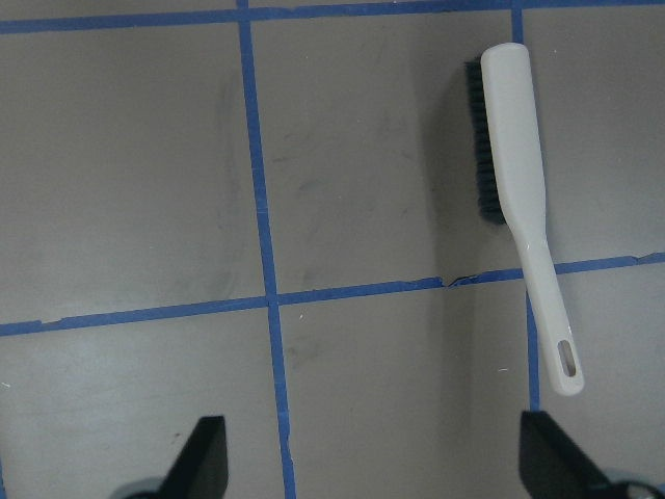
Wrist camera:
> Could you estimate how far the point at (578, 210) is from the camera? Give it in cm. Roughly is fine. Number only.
44
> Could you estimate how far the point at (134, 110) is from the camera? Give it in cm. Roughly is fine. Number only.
39
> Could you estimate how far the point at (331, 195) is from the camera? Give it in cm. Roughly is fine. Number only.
41
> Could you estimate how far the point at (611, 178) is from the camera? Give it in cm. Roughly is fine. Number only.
44
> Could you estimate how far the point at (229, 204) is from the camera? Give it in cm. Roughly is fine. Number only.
40
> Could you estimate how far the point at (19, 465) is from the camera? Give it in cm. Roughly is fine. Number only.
40
